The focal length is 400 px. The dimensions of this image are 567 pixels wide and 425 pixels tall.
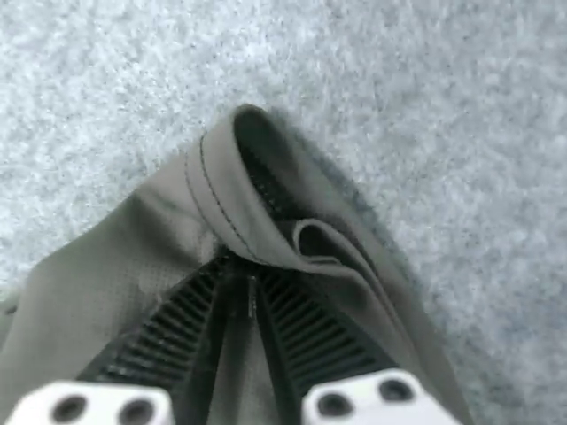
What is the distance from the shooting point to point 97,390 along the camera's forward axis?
74 millimetres

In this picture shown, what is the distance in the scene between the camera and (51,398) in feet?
0.241

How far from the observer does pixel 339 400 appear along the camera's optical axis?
0.075 meters

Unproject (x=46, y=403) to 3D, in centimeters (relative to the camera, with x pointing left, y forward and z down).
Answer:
(4.2, 7.3, 3.6)

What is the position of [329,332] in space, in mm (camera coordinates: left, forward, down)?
(-12, 92, 29)

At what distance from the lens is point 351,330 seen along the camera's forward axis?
92 millimetres

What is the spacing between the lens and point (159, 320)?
0.093 meters

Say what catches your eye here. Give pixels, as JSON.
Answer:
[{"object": "dark shirt", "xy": [115, 292]}]

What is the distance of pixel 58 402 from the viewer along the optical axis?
0.239 ft

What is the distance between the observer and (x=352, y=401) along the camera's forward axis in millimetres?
73

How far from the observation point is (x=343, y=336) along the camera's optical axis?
0.091 metres
